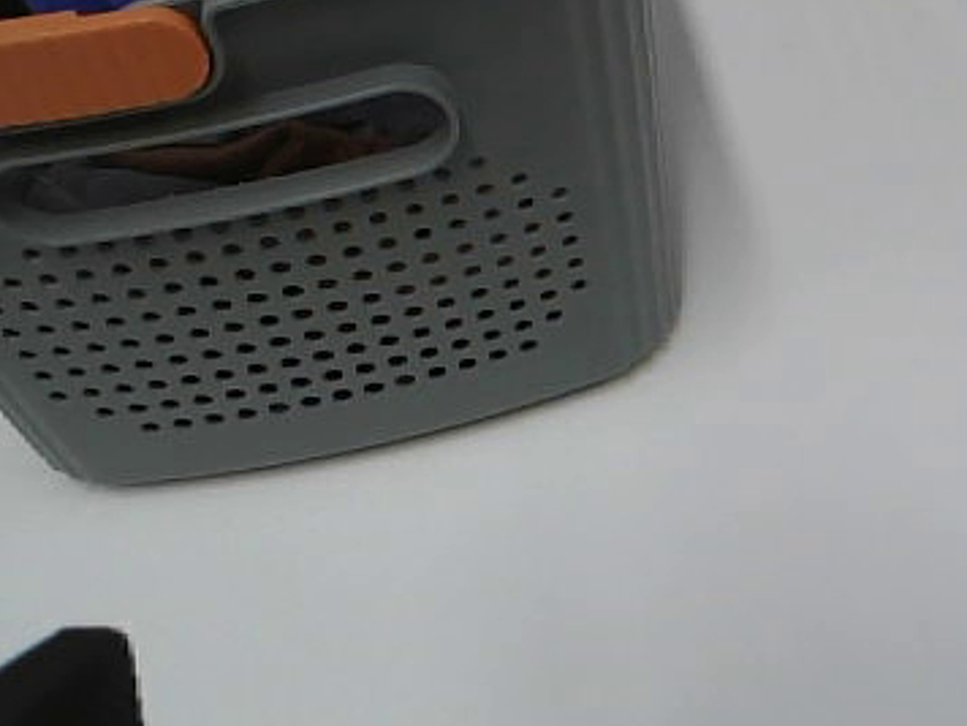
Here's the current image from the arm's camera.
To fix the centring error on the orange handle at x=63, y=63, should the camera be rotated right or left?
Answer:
left
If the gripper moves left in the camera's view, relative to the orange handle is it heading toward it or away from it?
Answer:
toward it
